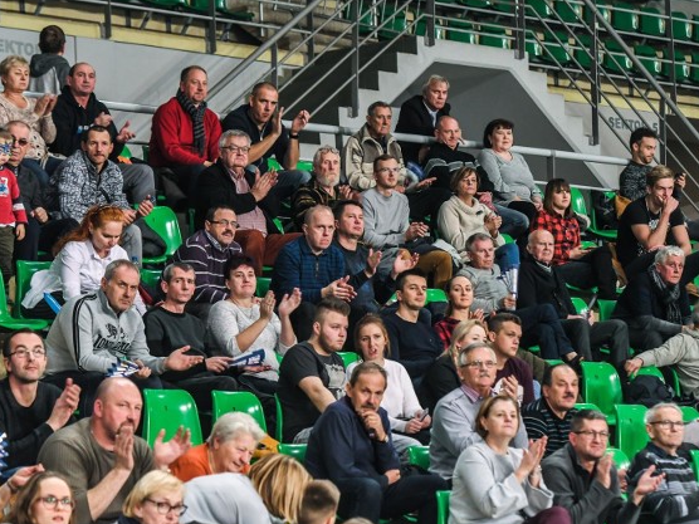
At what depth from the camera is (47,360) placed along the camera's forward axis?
38.0ft

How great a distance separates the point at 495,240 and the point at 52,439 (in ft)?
21.6

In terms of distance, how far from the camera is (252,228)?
14892 mm

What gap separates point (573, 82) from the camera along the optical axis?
20.0 metres

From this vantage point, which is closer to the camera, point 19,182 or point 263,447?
point 263,447

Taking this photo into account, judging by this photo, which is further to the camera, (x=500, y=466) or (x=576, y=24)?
(x=576, y=24)

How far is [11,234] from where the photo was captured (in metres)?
13.1

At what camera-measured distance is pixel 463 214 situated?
15.8 m

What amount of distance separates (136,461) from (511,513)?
175cm

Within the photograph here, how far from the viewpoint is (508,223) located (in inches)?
657

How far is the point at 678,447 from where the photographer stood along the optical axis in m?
12.9

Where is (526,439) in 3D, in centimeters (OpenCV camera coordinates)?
(79, 80, 1163)

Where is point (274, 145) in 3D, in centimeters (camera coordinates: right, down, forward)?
(-47, -73, 1618)

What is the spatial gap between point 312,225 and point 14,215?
1.61 meters

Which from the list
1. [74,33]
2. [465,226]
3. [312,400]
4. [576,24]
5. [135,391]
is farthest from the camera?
[576,24]

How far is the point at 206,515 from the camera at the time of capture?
9495 mm

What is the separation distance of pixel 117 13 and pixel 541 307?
21.3 ft

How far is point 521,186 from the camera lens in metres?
17.4

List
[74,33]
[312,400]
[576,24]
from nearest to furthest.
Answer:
[312,400] < [74,33] < [576,24]

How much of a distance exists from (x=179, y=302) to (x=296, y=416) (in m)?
0.98

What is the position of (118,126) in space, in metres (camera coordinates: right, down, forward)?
(-1.65, -0.97, 18.48)

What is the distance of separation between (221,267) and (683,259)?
3384mm

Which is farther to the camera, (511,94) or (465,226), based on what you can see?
(511,94)
